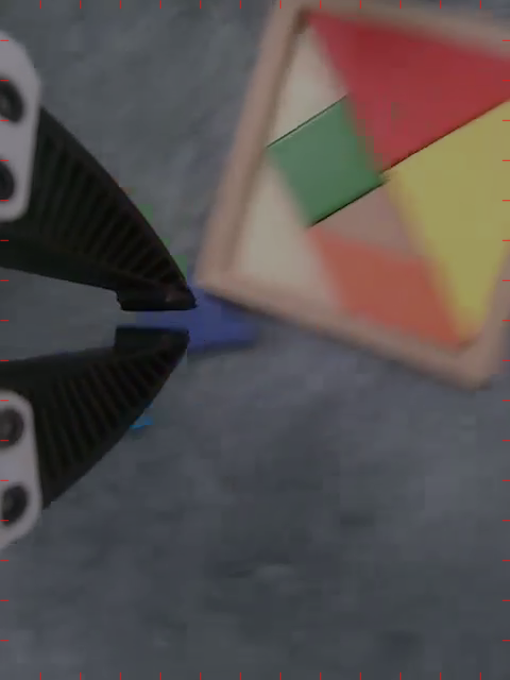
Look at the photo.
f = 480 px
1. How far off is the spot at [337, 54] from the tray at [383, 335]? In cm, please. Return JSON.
{"estimate_cm": 10.5}
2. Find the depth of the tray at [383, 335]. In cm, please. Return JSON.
{"estimate_cm": 17.8}
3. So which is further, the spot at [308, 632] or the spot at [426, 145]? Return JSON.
{"estimate": "spot at [308, 632]"}
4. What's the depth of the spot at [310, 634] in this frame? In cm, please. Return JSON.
{"estimate_cm": 19.8}
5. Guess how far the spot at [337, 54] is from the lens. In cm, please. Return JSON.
{"estimate_cm": 17.9}
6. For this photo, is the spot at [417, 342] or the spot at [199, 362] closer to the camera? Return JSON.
{"estimate": "spot at [417, 342]"}
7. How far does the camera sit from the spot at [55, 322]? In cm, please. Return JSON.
{"estimate_cm": 22.1}
